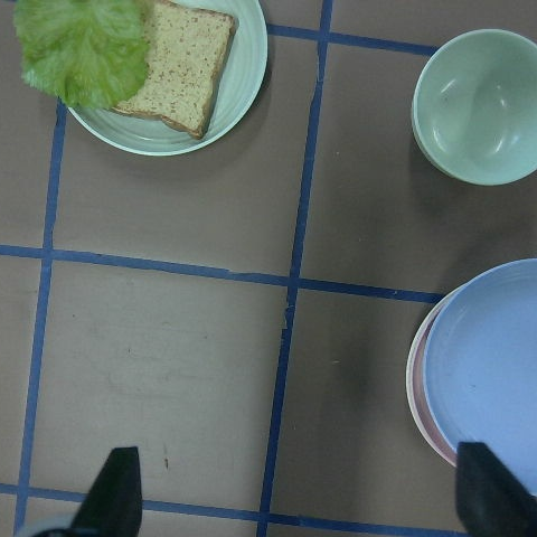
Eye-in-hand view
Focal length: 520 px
[INFO] lateral correction for the blue plate at (x=516, y=360): Right.
